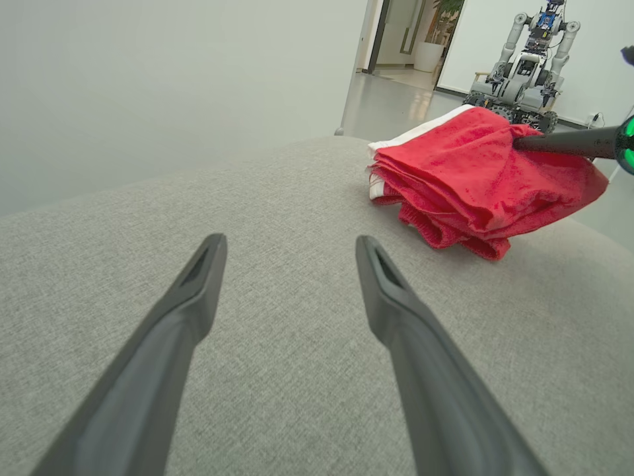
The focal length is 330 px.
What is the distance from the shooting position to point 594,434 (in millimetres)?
189

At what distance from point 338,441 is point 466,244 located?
0.753 ft

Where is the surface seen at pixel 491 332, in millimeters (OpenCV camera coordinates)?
(115, 63, 230)

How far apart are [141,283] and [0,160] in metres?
0.440

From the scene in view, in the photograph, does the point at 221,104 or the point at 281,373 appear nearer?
the point at 281,373

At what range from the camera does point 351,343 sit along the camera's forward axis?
7.56 inches

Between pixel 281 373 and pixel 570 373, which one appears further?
pixel 570 373

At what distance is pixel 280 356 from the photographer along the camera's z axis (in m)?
0.173

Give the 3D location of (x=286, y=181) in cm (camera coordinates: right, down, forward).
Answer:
(-3.5, -6.6, 36.9)

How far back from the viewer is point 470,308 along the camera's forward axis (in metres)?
0.246

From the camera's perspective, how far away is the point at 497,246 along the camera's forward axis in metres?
0.300

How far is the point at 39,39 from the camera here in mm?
383

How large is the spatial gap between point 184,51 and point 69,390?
0.605 m

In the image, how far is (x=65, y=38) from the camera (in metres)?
0.406

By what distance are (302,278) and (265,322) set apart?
0.160 feet

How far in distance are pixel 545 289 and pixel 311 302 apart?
0.211 metres

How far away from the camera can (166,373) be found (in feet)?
0.202

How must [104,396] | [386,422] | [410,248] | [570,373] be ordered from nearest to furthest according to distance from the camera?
[104,396] < [386,422] < [570,373] < [410,248]

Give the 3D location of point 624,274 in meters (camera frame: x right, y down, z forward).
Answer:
(0.307, 0.037, 0.348)

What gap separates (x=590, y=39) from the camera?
2.768m

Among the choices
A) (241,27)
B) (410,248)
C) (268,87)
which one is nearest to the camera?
(410,248)

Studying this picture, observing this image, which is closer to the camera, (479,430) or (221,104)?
(479,430)

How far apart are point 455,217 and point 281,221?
0.481 feet
